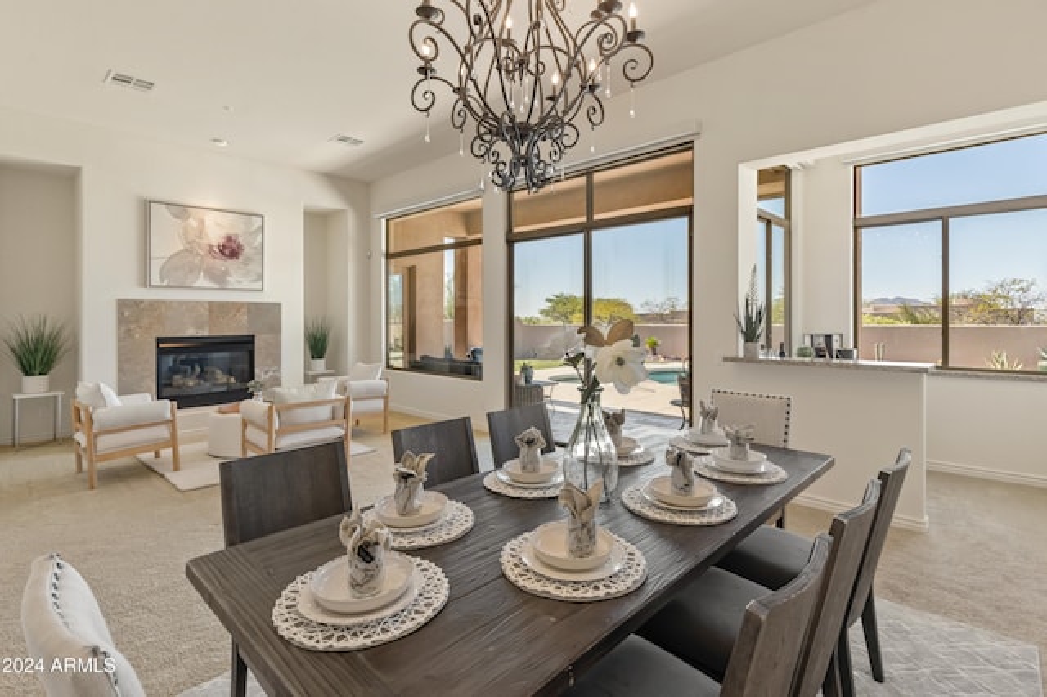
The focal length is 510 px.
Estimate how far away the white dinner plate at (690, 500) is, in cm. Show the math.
Edges: (642, 490), (718, 495)
Real size ≈ 25.3 cm
Size in the image = sqrt((718 - 642)^2 + (495 - 490)^2) = 76 px
Depth = focal length * real size / size in the image = 510 * 25.3 / 76 = 169.8 cm
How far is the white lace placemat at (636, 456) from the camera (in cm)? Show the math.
Edges: (618, 462), (654, 453)
Real size ≈ 16.2 cm
Size in the image = sqrt((654 - 618)^2 + (462 - 453)^2) = 37 px
Depth = focal length * real size / size in the image = 510 * 16.2 / 37 = 223.3 cm
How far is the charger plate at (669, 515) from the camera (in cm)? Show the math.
Edges: (621, 500), (737, 514)
Real size ≈ 36.9 cm
Size in the image = sqrt((737 - 621)^2 + (514 - 500)^2) = 117 px
Depth = focal length * real size / size in the image = 510 * 36.9 / 117 = 160.8 cm
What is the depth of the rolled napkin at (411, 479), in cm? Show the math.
Edges: (416, 454), (400, 516)
Real size ≈ 19.3 cm
Size in the image = sqrt((416 - 400)^2 + (516 - 454)^2) = 64 px
Depth = focal length * real size / size in the image = 510 * 19.3 / 64 = 153.8 cm
